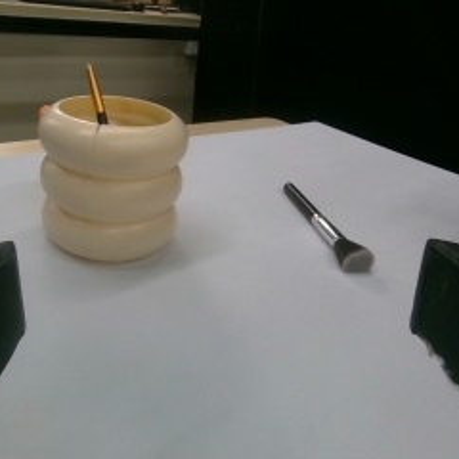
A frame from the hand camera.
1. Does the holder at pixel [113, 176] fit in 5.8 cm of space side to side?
no
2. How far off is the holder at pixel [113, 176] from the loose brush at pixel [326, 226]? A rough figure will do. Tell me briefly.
My estimate is 21 cm.
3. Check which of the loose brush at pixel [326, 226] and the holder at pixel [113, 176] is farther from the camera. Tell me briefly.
The loose brush, it's more distant.
